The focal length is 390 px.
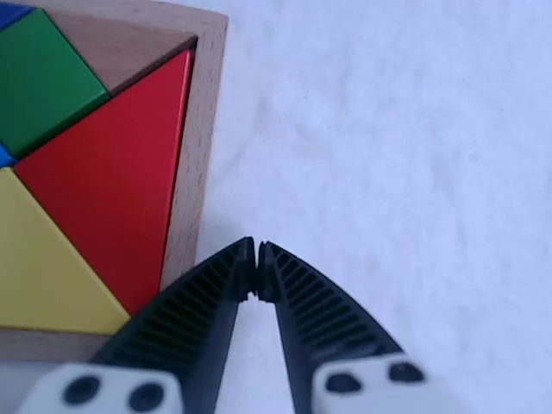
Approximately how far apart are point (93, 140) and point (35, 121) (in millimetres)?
18

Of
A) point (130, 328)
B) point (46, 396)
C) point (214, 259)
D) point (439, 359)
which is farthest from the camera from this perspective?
point (439, 359)

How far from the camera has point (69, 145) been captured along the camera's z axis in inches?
5.28

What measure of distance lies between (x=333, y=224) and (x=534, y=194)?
0.085 metres

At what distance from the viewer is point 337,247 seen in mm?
147

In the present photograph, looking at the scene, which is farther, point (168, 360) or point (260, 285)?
point (260, 285)

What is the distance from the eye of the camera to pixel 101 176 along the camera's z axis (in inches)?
5.30

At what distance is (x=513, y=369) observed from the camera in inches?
5.82

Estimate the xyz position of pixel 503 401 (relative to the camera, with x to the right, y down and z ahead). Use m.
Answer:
(0.082, 0.073, 0.146)

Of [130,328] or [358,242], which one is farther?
[358,242]

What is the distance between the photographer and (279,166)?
148 millimetres

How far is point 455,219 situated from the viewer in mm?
153

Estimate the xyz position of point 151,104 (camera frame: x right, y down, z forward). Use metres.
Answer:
(-0.047, -0.037, 0.139)

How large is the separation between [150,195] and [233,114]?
4.3cm

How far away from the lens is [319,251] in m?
0.146

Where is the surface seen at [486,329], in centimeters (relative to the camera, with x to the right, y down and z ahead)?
(7.7, 4.6, 14.9)

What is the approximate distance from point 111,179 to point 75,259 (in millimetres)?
29

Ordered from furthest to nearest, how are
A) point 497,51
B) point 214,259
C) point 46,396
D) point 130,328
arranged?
point 497,51 → point 214,259 → point 130,328 → point 46,396

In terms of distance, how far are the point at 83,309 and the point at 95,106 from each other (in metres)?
0.069

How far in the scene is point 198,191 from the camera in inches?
5.44

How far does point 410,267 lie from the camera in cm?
14.8

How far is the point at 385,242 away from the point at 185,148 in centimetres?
8.2

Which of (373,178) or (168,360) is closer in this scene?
(168,360)
